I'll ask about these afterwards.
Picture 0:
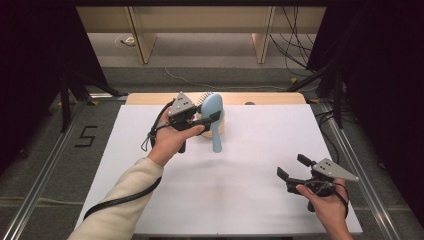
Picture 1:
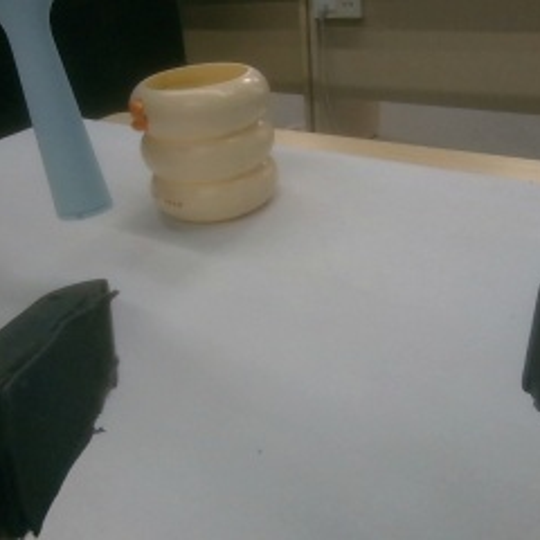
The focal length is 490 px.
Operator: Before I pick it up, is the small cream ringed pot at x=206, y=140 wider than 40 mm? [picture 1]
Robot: yes
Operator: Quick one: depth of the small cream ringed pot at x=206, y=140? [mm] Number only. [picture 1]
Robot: 339
